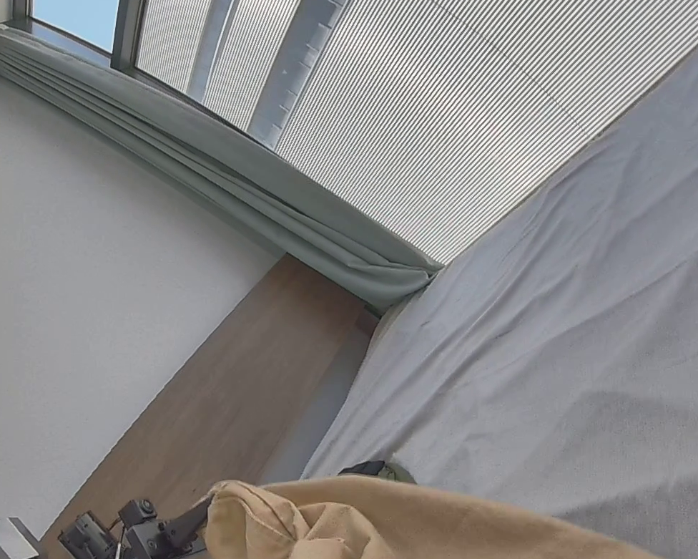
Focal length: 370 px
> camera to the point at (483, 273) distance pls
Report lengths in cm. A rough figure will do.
The camera is separated from the point at (483, 273) by 96 cm.
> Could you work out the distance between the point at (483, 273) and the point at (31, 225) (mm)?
The actual distance between the point at (483, 273) and the point at (31, 225) is close to 1542 mm.
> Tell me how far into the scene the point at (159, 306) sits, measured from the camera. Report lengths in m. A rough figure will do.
The point at (159, 306) lies at roughly 1.18 m from the camera.
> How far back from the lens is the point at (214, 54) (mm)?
Along the camera's viewing axis, the point at (214, 54) is 1295 mm out.
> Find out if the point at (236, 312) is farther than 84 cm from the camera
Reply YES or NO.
YES
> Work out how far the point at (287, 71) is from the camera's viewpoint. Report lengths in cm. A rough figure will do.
From the viewpoint of this photo, the point at (287, 71) is 125 cm away.
